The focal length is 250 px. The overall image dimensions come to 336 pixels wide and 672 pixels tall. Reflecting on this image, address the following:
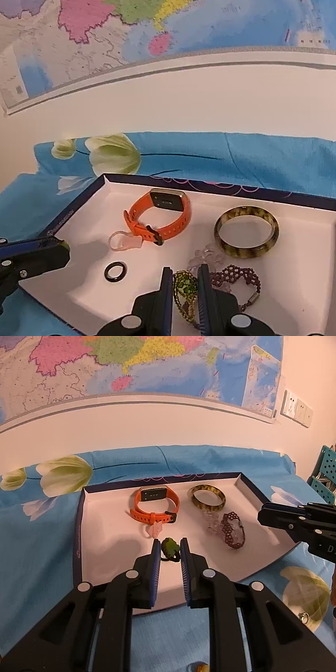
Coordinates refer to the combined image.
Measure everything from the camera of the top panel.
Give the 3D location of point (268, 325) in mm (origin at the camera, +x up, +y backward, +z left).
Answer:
(-109, -140, -72)

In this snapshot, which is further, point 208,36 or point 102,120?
point 102,120

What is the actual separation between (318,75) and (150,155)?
0.261 metres

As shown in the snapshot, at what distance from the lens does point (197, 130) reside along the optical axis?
1.153 ft

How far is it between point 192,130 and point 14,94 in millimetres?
469

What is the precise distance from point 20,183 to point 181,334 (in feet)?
1.551

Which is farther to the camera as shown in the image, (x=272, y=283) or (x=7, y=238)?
(x=7, y=238)

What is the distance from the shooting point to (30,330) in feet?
0.571

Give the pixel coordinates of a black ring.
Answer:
[115,272]

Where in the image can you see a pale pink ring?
[123, 243]

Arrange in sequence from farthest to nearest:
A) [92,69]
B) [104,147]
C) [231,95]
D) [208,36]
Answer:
[104,147] → [92,69] → [231,95] → [208,36]

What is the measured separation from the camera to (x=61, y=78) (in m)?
0.421

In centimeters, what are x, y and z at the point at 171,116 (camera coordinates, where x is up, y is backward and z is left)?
(7.5, -36.1, -0.5)

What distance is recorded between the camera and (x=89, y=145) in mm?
446

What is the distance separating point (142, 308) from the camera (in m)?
0.082

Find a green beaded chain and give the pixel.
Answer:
(185, 294)

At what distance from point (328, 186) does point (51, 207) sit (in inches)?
15.30

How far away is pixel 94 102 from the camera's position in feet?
1.366

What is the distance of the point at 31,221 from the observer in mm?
334

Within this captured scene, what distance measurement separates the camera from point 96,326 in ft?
0.559
